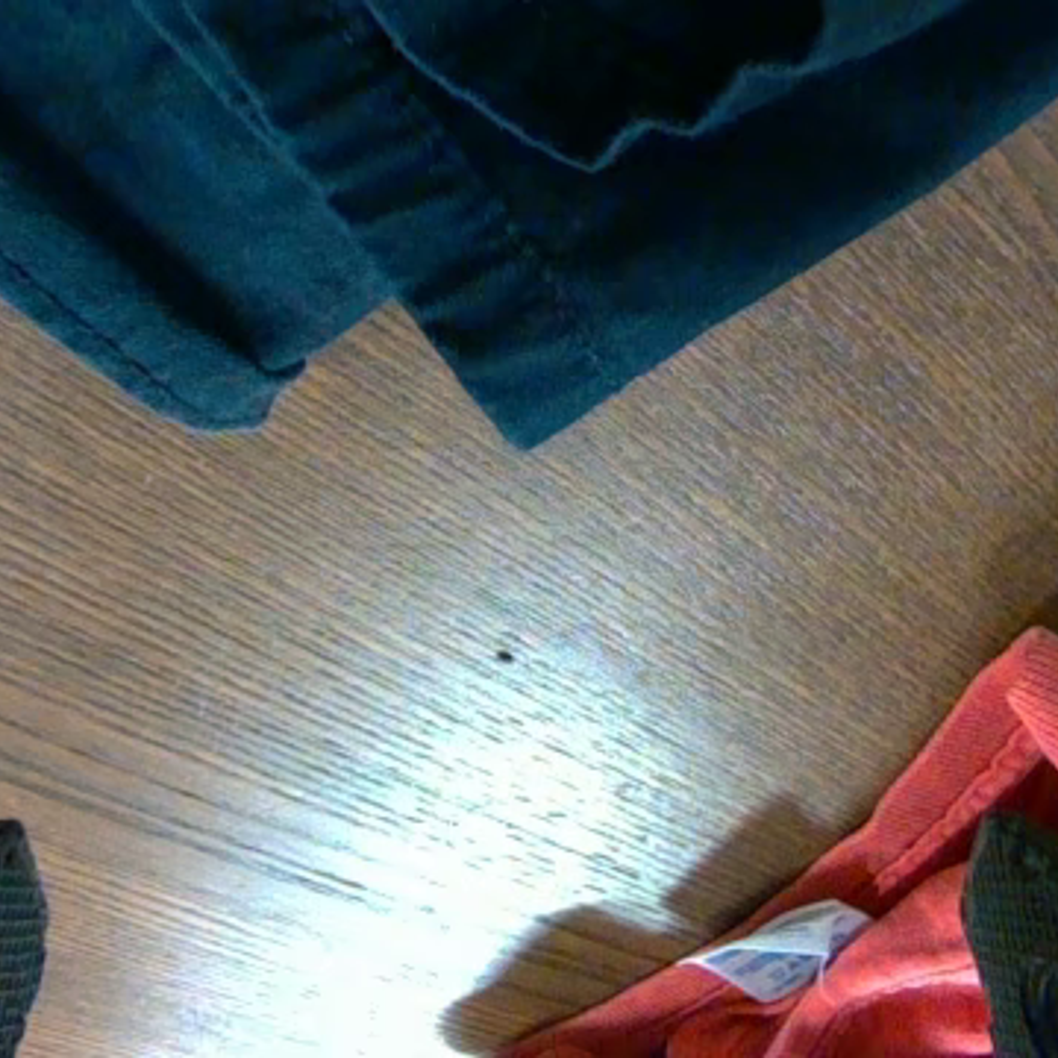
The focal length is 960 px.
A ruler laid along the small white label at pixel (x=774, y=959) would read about 3.4 centimeters.
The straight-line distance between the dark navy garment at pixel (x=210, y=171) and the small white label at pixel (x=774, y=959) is 18.9 centimeters.
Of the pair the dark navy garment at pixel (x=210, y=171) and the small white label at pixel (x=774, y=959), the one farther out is the small white label.
